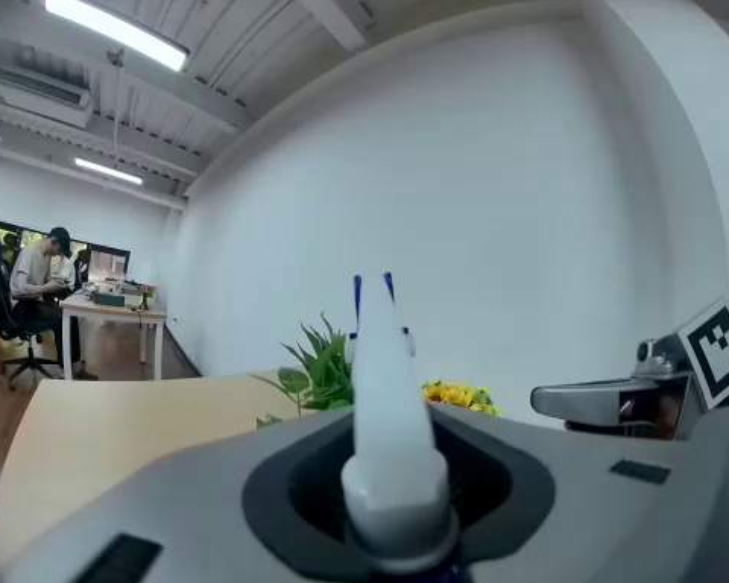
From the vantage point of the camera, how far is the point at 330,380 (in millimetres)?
282

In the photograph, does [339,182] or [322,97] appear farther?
[322,97]

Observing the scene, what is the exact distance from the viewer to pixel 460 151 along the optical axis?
79.2 centimetres

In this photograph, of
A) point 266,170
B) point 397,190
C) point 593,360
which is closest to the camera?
point 593,360

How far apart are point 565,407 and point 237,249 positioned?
6.861 ft

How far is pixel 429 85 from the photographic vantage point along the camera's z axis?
908 millimetres

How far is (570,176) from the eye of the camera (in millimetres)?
547

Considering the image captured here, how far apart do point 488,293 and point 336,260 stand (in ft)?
2.328

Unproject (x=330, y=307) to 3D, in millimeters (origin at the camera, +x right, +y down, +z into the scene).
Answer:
(-165, 77, 1103)

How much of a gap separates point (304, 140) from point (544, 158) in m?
1.505

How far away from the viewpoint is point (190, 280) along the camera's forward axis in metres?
2.473

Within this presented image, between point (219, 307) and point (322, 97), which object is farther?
point (219, 307)

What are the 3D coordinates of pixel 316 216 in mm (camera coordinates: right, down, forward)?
(-272, -419, 1245)

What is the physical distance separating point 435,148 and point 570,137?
54.6cm

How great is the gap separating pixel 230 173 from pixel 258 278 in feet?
5.064

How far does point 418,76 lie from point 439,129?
468 millimetres

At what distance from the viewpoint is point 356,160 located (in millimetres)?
1130

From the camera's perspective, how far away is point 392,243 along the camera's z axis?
3.068 feet

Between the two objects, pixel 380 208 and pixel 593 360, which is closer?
pixel 593 360

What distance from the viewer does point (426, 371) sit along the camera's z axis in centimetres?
78.9

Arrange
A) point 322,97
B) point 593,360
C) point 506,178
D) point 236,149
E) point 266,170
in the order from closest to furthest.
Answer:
point 593,360, point 506,178, point 322,97, point 266,170, point 236,149

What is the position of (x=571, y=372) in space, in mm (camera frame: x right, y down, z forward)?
(615, 251, 507)

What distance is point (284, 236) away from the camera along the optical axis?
1400mm
